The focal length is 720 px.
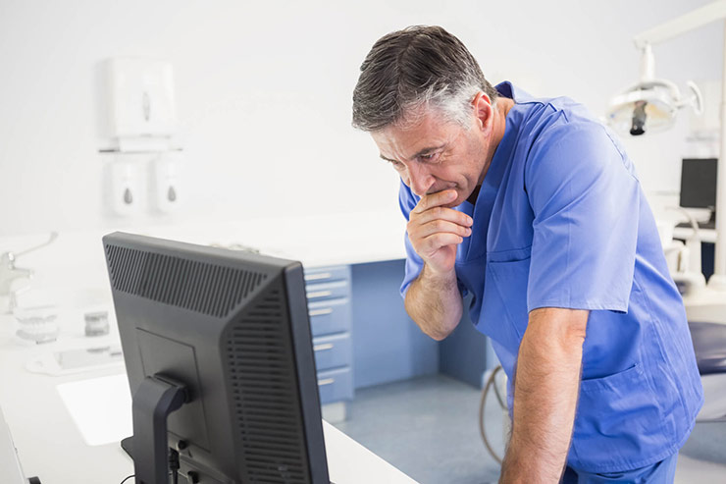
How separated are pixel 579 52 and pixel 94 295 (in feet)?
12.4

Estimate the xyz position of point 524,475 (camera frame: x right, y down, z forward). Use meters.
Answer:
(0.23, 0.34, 1.04)

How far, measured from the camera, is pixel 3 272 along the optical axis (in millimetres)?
2719

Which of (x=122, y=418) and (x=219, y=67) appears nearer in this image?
(x=122, y=418)

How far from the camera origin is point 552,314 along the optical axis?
1084 millimetres

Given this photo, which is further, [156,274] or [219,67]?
[219,67]

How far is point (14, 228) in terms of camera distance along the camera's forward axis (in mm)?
3486

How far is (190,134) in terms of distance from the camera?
3.87 metres

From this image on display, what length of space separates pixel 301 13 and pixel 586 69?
227 cm

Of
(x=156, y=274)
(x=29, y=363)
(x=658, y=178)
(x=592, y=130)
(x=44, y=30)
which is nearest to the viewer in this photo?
(x=156, y=274)

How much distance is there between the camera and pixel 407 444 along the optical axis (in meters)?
3.39

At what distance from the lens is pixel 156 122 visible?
362 centimetres

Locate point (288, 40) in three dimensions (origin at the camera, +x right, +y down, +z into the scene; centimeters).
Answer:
(-42, -114, 409)

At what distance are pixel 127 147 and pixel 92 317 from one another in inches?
59.7

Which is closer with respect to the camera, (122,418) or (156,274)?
(156,274)

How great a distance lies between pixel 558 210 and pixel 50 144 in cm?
306

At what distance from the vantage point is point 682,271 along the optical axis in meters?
2.71

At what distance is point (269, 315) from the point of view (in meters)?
0.76

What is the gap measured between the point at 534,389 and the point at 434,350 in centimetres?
344

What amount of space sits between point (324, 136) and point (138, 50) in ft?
3.76

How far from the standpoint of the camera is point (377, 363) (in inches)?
170

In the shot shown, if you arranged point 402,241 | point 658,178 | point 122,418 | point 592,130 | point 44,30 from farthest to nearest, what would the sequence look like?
point 658,178
point 402,241
point 44,30
point 122,418
point 592,130

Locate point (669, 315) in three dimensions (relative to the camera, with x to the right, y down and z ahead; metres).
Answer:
(0.54, 0.13, 1.27)
